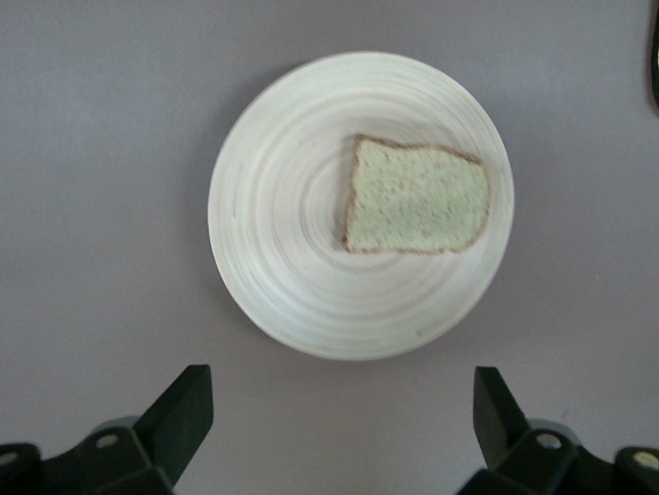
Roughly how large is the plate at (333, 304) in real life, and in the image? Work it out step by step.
True size ~ 30.5 cm
Opposite edges: (311, 353), (409, 59)
Apparent size = sqrt((409 - 311)**2 + (353 - 59)**2) = 310 px
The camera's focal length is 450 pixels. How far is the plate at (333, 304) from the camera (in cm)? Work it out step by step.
Distance from the camera = focal length * true size / apparent size = 450 * 30.5 / 310 = 44.3 cm
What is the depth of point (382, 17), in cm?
43.0
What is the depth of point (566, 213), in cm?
54.3
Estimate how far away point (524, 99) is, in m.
0.491
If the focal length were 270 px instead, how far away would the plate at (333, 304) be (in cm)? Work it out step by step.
Distance from the camera = focal length * true size / apparent size = 270 * 30.5 / 310 = 26.6 cm
